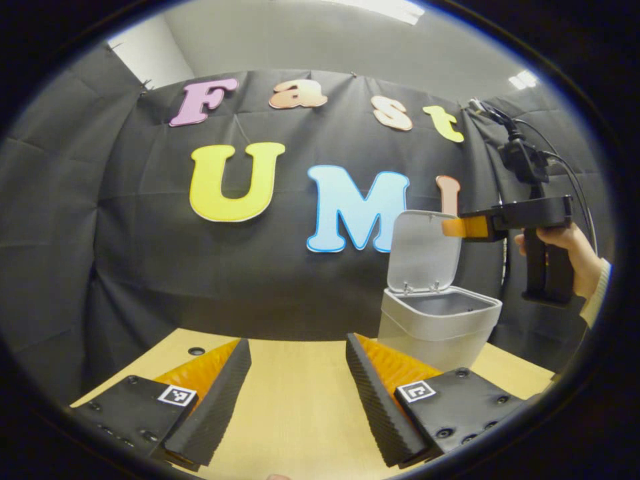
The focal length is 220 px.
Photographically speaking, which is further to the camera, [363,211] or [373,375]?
[363,211]

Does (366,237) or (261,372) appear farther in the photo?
(366,237)

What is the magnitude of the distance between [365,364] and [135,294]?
0.92 metres

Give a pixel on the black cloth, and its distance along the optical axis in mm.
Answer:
(148, 233), 613 mm

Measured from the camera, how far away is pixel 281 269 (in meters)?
0.70

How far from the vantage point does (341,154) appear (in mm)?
792

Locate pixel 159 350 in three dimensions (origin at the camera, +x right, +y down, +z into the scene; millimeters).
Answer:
(-494, 398, 439)

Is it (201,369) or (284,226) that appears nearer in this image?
(201,369)

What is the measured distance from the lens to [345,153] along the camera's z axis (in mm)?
796

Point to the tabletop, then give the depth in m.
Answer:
(295,400), 0.360 m

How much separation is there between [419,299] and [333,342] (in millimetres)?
399

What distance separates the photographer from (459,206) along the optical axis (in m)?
0.89

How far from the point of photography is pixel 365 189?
79.7 centimetres

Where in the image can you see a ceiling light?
[385,8]

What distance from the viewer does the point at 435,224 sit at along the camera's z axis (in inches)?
19.04

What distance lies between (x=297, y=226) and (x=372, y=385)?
666mm

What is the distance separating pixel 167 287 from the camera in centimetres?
62.0

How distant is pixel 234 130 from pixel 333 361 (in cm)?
103.7

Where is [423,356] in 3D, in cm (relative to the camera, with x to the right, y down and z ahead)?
(19.5, 23.3, 29.8)

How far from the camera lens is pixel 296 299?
2.299 feet
